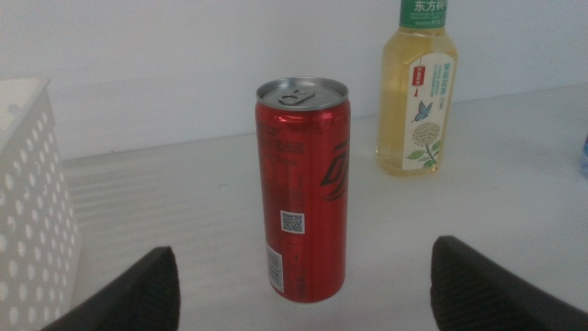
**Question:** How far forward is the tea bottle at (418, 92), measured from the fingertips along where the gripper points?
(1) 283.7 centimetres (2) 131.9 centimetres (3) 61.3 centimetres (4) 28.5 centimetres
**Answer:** 4

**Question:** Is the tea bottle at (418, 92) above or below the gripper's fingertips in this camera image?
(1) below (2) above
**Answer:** 2

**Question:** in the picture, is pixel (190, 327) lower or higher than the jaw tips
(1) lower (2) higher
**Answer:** 1

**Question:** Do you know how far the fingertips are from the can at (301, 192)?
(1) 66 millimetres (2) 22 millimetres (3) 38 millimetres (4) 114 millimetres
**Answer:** 4

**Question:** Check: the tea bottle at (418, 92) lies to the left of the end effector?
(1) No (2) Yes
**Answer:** 1

